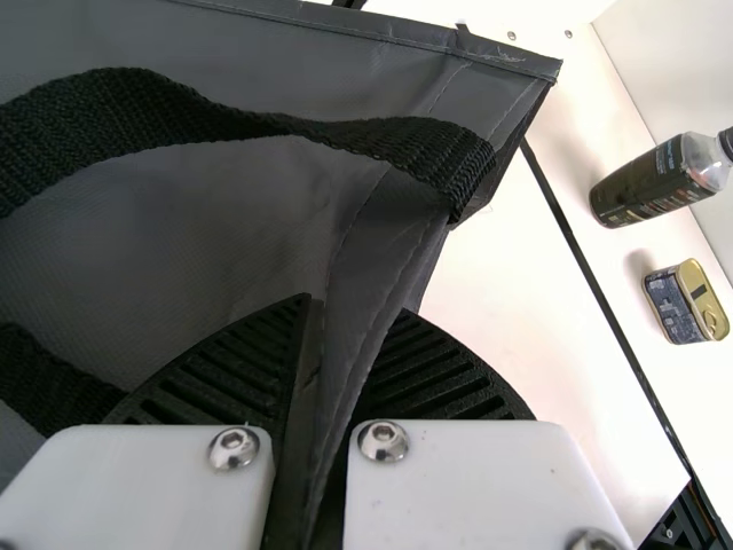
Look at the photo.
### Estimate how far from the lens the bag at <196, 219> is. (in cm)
I'd say 20.7 centimeters.

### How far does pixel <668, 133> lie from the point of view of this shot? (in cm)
Maybe 67.3 centimeters.

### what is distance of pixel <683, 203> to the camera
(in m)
0.485 meters, roughly.

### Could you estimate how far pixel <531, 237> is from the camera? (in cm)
The camera is 49.4 centimeters from pixel <531, 237>.

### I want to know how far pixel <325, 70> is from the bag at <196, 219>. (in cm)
Approximately 11.7 centimeters.

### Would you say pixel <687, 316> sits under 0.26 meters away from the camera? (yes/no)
No

